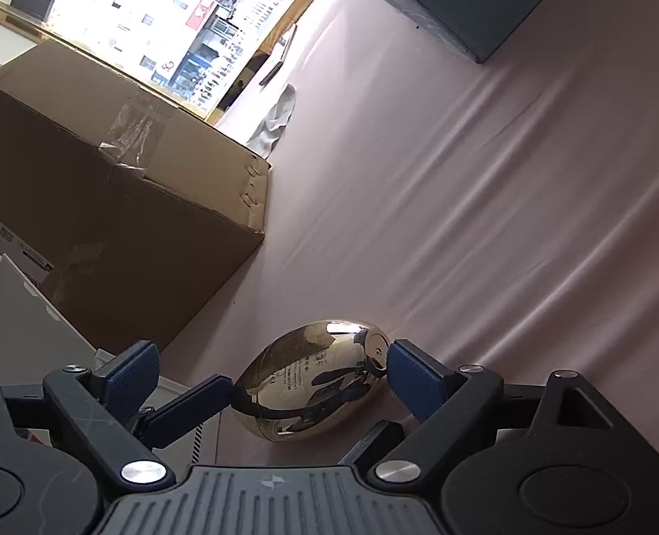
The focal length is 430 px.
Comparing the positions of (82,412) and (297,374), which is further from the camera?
(297,374)

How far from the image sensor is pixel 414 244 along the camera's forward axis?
0.658ft

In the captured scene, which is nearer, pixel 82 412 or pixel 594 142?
pixel 82 412

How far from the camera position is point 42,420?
0.256 ft

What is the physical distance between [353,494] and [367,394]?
96 mm

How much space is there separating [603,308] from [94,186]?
1.112 feet

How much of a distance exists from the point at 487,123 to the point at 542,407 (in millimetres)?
153

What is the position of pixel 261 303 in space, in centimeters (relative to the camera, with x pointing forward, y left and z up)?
(31.1, 4.9, -2.6)

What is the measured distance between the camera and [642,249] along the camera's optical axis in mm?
105

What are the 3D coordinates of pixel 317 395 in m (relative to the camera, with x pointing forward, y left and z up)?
(0.151, 0.003, -0.046)

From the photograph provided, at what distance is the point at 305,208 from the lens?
1.070 feet

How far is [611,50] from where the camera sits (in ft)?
0.448

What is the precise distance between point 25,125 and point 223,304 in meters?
0.230

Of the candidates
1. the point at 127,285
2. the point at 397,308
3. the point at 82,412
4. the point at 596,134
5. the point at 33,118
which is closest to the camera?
the point at 82,412

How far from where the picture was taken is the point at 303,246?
29.8 centimetres

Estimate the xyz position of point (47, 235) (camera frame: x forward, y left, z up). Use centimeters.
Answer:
(33.4, 25.4, 2.7)

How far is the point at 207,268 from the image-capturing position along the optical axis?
379 millimetres

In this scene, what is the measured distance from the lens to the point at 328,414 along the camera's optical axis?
152 millimetres

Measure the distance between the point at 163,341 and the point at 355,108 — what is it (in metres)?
0.317

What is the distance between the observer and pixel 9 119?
25.6cm

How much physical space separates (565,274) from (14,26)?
2.291 meters

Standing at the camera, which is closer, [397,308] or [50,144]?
[397,308]

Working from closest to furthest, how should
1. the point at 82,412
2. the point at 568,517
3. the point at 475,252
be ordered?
the point at 568,517 → the point at 82,412 → the point at 475,252
